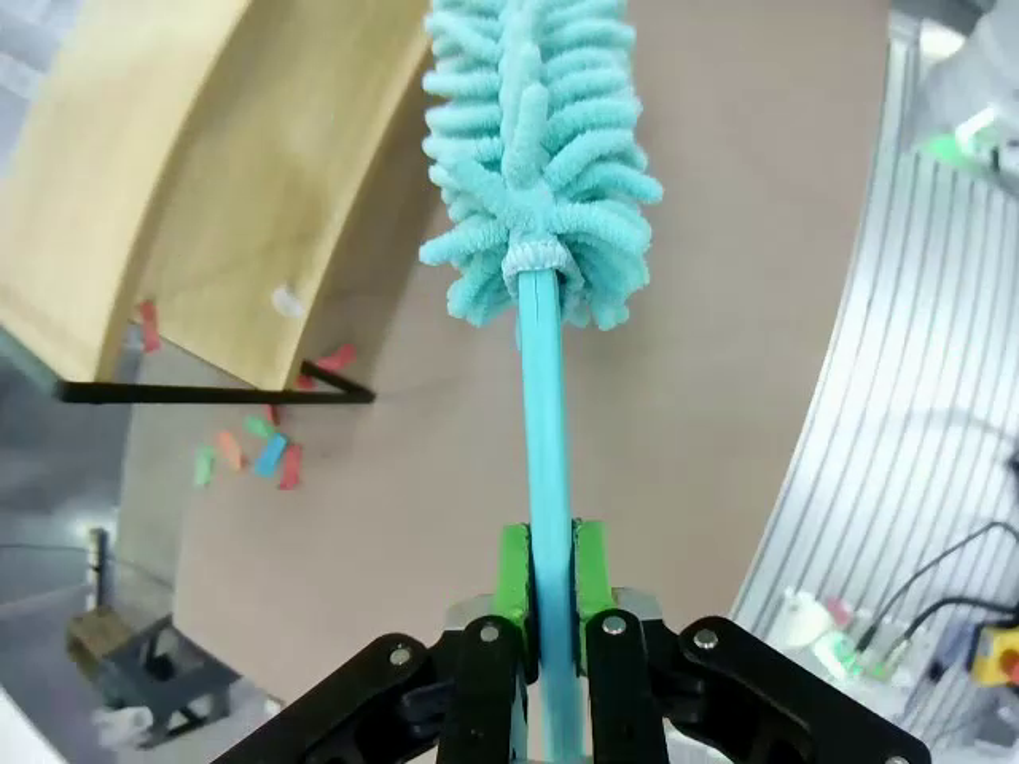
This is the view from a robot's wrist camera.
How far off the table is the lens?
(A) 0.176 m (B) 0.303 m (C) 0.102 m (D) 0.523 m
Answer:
D
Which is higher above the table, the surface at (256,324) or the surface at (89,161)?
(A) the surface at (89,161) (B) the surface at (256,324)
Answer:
A
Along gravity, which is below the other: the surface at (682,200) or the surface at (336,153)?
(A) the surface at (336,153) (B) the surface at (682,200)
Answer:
B
